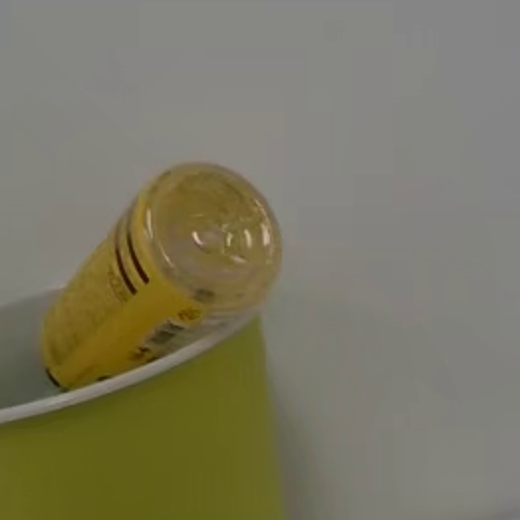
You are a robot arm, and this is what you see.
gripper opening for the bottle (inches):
2
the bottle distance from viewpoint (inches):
11
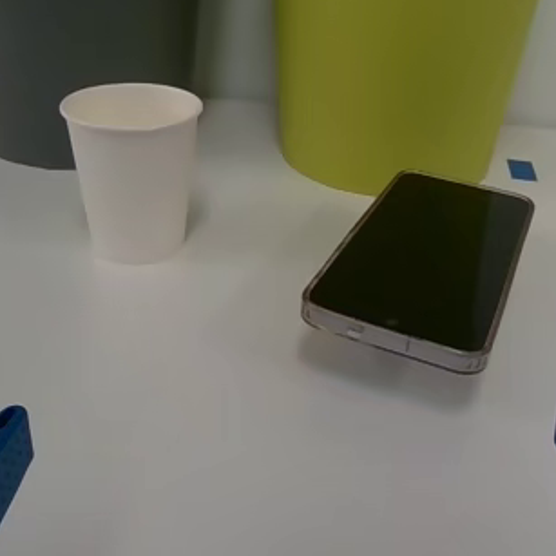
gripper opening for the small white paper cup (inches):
2
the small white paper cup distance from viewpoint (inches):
14
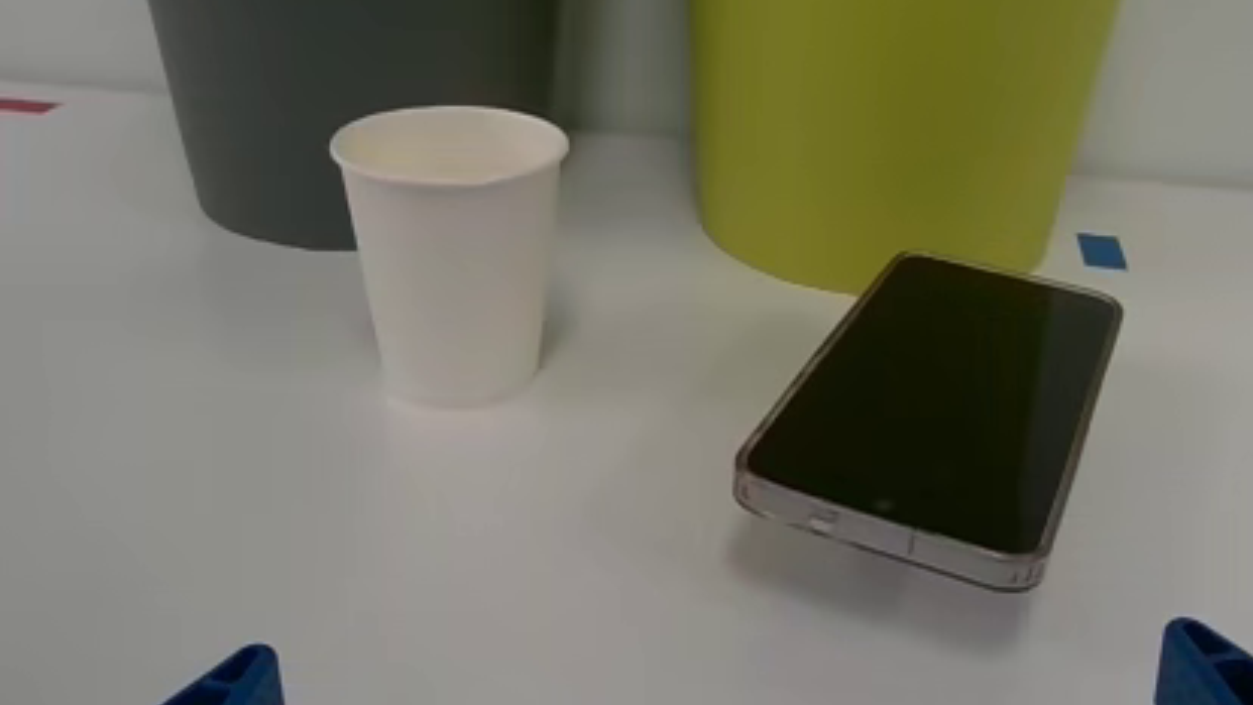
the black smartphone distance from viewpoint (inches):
13
